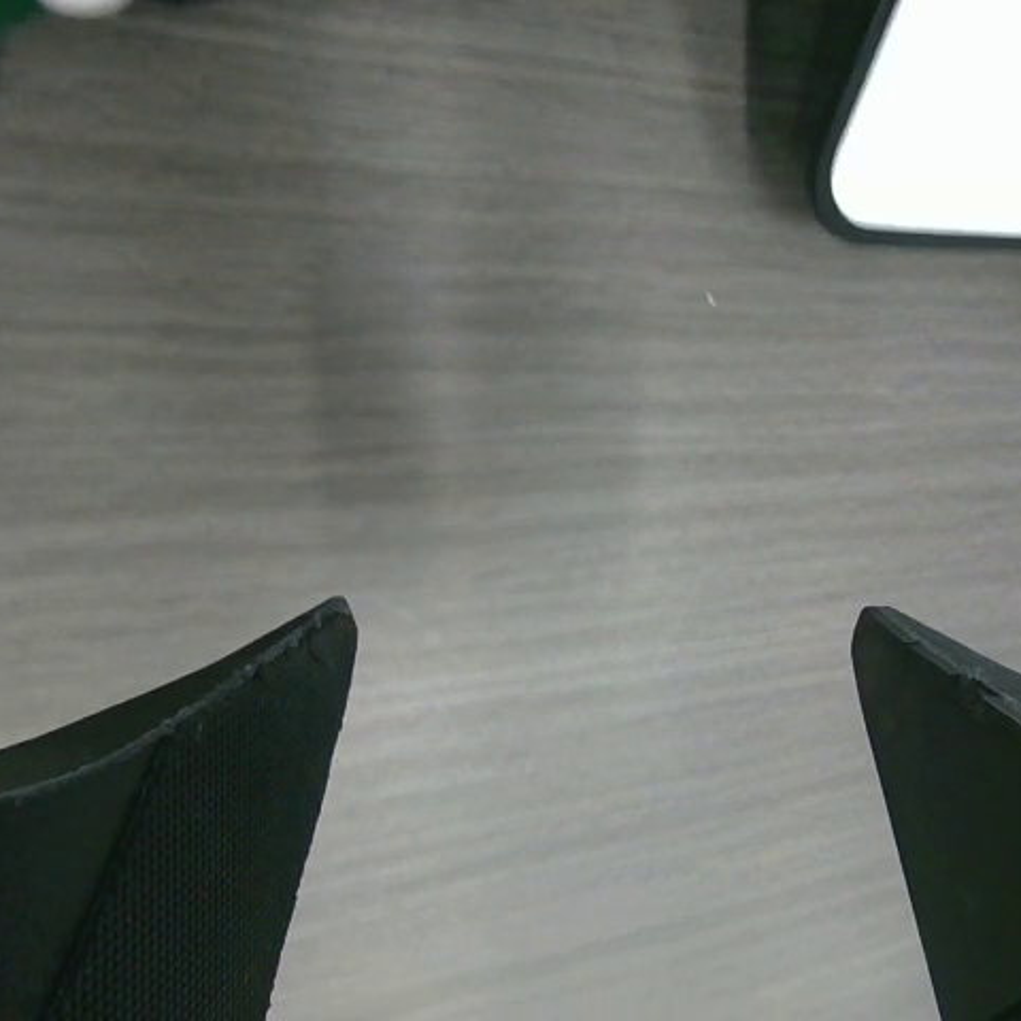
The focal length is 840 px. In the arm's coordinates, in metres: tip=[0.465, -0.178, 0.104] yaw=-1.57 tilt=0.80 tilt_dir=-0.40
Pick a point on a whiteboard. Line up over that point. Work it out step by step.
Whiteboard: pixel (1007, 118)
Where the gripper would land: (497, 536)
Offset right in the picture ~ 0.124 m
Offset up in the picture ~ 0.109 m
Picture right, in the arm's axes = (cos(yaw), sin(yaw)) = (cos(-1.57), sin(-1.57)) = (0.001, -1.000)
Picture up, in the arm's axes = (-sin(yaw), cos(yaw)) = (1.000, 0.001)
Move = offset right * picture right + offset up * picture up = 0.124 * (0.001, -1.000) + 0.109 * (1.000, 0.001) = (0.109, -0.124) m
Target = tip + move = (0.465, -0.178) + (0.109, -0.124) = (0.574, -0.302) m
Distance to move = sqrt(0.109**2 + (-0.124)**2) = 0.165 m
Lined up to begin with (within 0.02 m)? 0.165 >= 0.02, so no
